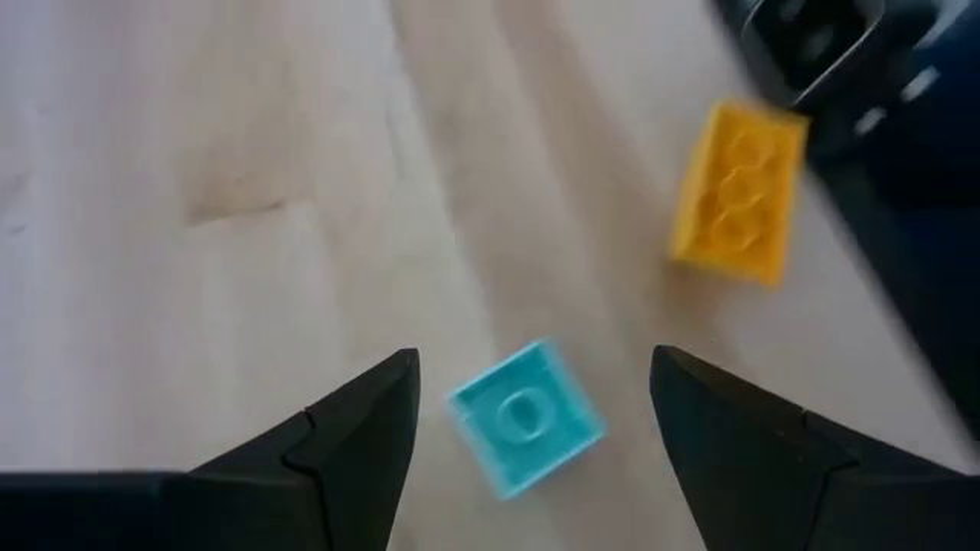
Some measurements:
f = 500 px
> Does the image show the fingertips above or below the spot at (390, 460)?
above
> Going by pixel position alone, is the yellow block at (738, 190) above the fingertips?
yes
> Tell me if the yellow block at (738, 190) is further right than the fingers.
yes
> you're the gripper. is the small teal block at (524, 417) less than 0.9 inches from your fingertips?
no
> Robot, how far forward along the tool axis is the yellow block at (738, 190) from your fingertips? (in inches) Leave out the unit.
2.7
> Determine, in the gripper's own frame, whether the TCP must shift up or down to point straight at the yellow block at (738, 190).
up
